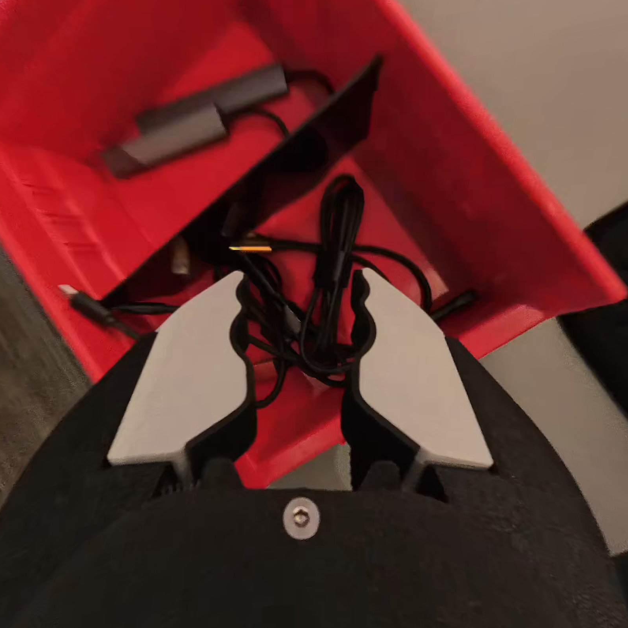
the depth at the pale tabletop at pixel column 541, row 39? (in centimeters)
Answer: 19cm.
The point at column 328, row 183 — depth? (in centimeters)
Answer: 22cm.
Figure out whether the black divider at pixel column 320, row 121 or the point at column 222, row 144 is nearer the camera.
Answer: The black divider at pixel column 320, row 121.
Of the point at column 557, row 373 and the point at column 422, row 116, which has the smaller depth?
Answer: The point at column 422, row 116.
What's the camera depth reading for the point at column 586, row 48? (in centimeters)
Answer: 19cm.
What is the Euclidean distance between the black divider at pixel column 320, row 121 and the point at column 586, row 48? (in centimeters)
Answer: 18cm.
